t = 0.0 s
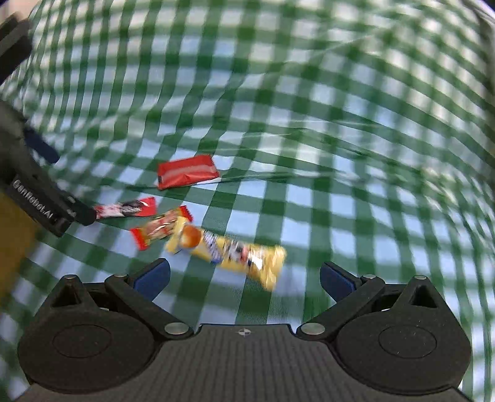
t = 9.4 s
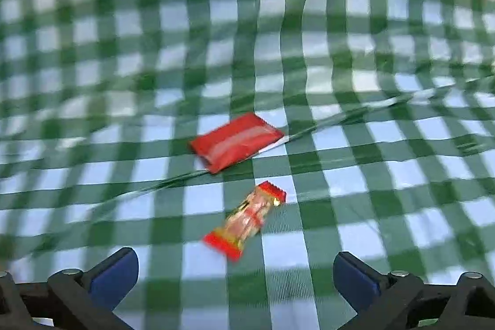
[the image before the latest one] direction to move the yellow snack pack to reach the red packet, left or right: left
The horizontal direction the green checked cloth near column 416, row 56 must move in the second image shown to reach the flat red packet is left.
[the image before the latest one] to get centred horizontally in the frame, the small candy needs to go right.
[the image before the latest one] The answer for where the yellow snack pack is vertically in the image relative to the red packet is down.
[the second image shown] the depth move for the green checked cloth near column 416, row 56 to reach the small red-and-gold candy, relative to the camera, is closer
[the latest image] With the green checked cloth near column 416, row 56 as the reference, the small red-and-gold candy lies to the left in the picture.
